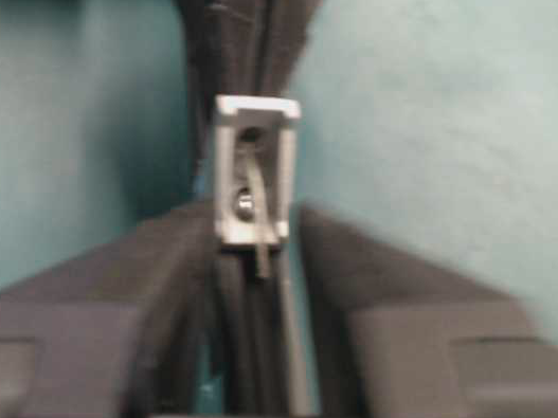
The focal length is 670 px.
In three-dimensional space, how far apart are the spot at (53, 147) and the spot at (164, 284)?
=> 12 cm.
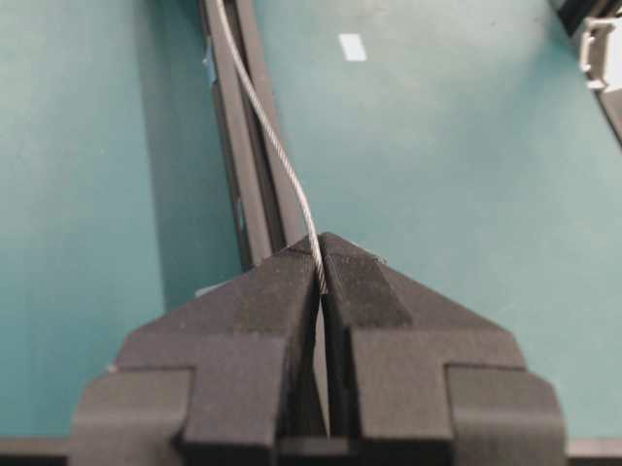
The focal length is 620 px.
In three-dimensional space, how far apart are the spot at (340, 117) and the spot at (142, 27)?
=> 10 cm.
